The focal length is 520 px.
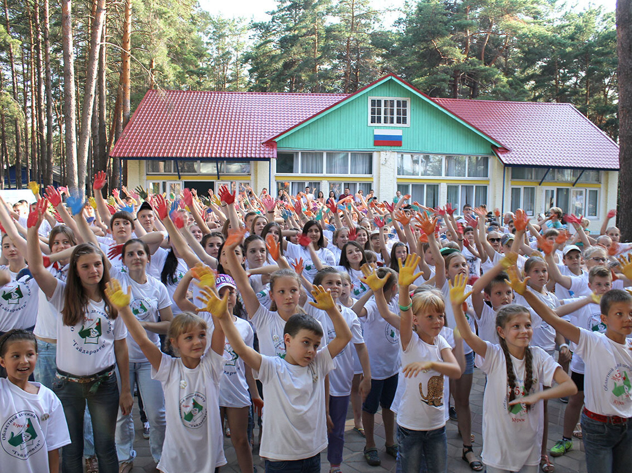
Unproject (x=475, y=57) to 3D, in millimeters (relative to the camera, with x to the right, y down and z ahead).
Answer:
(10134, -11392, 32906)

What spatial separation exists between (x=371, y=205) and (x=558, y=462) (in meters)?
7.43

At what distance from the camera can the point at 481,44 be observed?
34250 millimetres

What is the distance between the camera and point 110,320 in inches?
136

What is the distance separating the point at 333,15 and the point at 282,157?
649 inches

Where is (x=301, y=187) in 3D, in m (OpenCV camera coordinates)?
(-0.64, -2.23, 23.38)

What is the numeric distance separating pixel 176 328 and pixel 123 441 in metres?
1.26

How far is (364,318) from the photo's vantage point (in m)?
4.32

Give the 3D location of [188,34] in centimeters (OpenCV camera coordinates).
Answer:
(-616, -977, 2497)

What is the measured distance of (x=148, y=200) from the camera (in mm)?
7605

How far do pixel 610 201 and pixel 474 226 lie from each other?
22.3 metres

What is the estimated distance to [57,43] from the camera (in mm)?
24781

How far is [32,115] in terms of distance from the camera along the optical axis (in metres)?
29.4

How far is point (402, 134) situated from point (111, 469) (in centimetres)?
2163

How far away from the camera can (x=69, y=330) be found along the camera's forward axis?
3326 mm

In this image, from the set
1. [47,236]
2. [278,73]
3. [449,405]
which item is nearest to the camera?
[449,405]

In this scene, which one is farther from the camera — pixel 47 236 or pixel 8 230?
pixel 47 236

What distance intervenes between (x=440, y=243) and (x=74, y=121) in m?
12.0

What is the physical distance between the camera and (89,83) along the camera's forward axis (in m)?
14.4

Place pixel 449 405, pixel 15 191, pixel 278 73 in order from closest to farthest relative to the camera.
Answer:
pixel 449 405, pixel 15 191, pixel 278 73

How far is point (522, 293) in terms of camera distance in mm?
3219

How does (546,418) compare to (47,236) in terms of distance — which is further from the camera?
(47,236)
